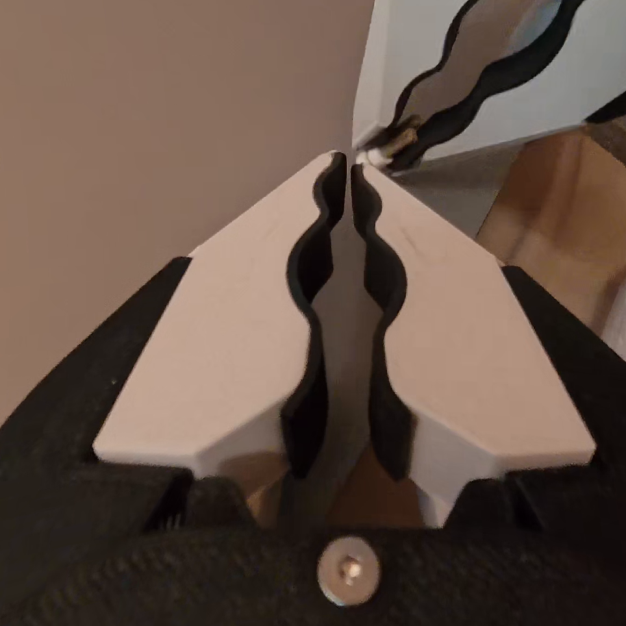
How much distance lies between pixel (204, 57) and pixel (263, 376), point to point, in meters? A rough figure will do. Format: JSON
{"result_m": 0.13}
Work out how much farther pixel (603, 221) lies from the camera than pixel (263, 376) does. Give it in meters. A rough figure will do. Format: JSON
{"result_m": 0.18}
If you stretched a string from pixel (603, 221) straight to pixel (588, 282), how long would it be, in meters? A rough figure will do. Format: JSON
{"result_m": 0.04}
